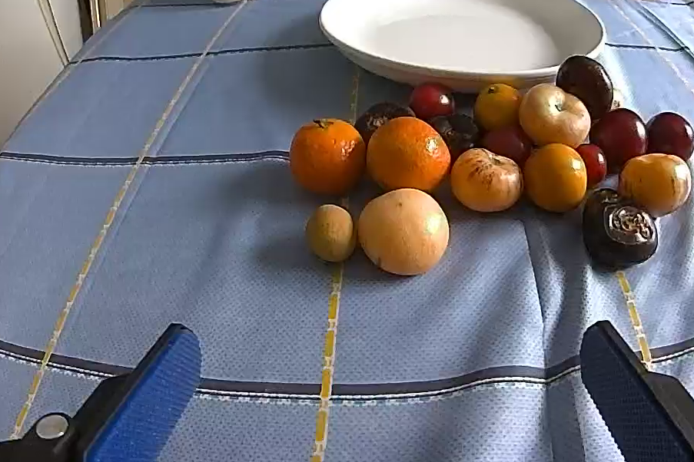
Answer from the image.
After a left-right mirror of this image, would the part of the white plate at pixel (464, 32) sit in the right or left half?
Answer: left
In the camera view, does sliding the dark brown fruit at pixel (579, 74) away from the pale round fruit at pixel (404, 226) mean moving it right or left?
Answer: right
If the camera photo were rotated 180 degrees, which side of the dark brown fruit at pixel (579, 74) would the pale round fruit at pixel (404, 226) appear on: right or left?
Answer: right
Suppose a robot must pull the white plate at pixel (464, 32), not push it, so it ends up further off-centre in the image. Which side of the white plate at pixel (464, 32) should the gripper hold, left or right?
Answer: right
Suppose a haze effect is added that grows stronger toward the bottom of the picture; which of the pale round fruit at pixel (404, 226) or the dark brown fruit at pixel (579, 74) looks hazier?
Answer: the pale round fruit
